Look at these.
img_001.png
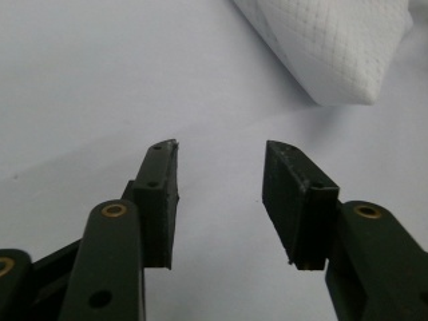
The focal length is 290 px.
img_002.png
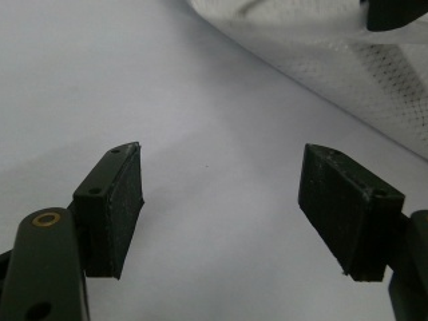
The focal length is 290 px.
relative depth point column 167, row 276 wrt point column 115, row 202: 2 inches
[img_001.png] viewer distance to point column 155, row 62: 7 inches
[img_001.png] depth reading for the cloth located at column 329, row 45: 7 inches
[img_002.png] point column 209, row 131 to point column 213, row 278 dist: 3 inches
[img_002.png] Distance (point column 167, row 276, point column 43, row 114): 4 inches
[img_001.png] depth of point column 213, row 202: 6 inches
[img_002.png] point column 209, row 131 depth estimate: 7 inches
